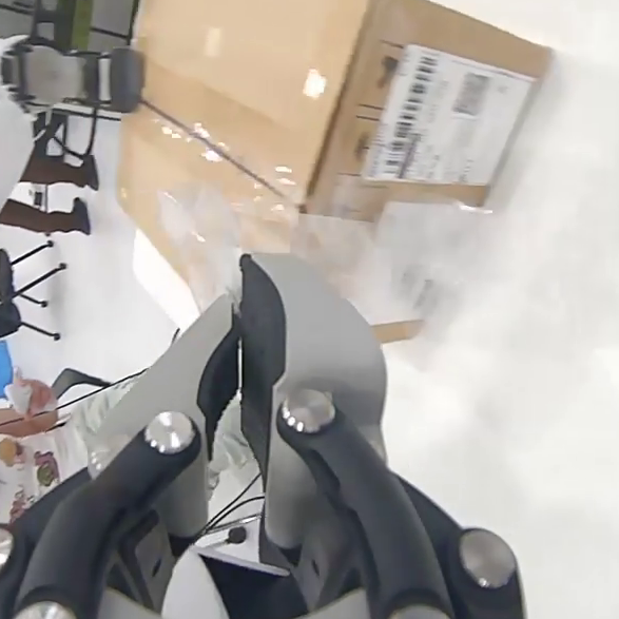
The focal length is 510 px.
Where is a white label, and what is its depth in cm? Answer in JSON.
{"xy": [442, 114], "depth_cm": 30.0}
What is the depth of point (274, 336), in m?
0.103
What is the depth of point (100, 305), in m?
2.933
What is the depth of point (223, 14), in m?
0.348
